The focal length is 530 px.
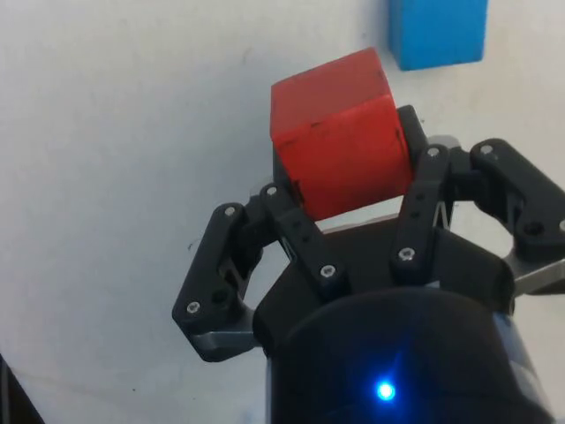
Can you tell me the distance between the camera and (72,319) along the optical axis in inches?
20.71

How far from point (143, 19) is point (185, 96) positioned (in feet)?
0.190

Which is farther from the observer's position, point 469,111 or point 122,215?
point 122,215

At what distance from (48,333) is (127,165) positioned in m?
0.220

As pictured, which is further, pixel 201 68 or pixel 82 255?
pixel 82 255

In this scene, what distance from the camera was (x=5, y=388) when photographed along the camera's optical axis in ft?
1.877

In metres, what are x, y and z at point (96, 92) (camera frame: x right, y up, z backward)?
(-0.136, 0.094, -0.393)

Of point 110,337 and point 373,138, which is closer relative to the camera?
point 373,138

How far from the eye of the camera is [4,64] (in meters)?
0.382

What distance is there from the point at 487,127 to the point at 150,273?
31.0cm

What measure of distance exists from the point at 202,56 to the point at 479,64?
19.2cm

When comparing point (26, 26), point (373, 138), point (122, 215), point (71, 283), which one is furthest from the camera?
point (71, 283)

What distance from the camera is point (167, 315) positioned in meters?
0.522

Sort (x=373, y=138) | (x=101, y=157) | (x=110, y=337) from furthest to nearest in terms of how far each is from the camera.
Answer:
(x=110, y=337) > (x=101, y=157) > (x=373, y=138)

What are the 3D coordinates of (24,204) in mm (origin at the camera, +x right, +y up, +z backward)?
(-216, 14, -450)

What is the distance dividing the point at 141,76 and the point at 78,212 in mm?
138

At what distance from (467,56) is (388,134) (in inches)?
6.52

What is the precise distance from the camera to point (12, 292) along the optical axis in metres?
0.507

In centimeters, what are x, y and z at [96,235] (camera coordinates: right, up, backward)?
(-16.2, -1.2, -46.7)

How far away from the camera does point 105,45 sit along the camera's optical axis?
0.373m

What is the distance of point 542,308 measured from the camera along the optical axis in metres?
0.506

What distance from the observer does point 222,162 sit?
42.3cm

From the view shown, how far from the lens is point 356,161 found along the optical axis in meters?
0.195
